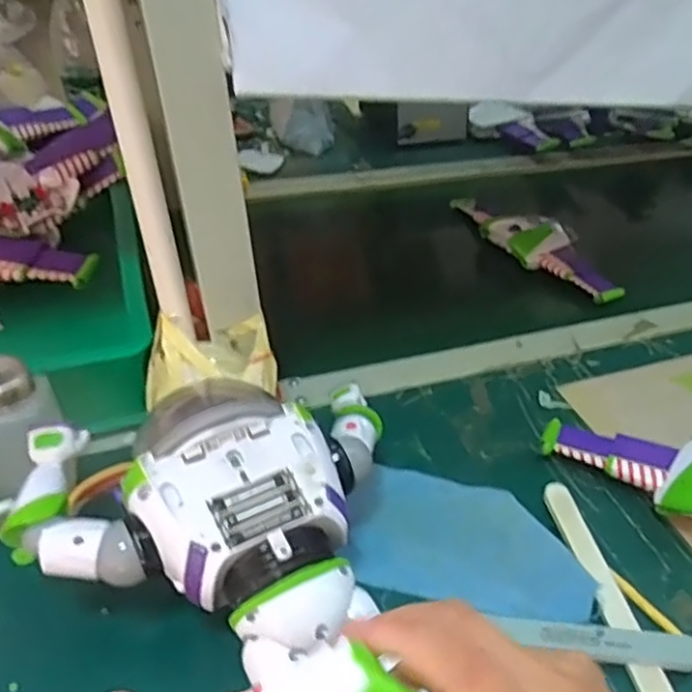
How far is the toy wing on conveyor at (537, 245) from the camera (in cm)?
86.0
